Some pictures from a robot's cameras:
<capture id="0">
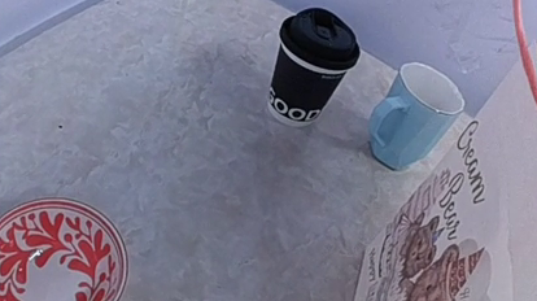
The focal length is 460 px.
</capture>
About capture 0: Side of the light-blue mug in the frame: right.
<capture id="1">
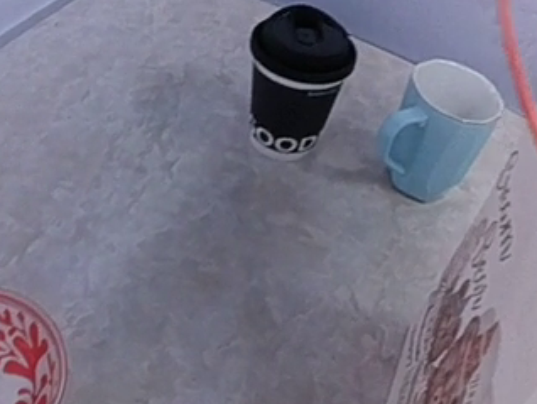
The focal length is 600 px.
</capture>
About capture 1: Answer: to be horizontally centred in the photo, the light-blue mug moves left.
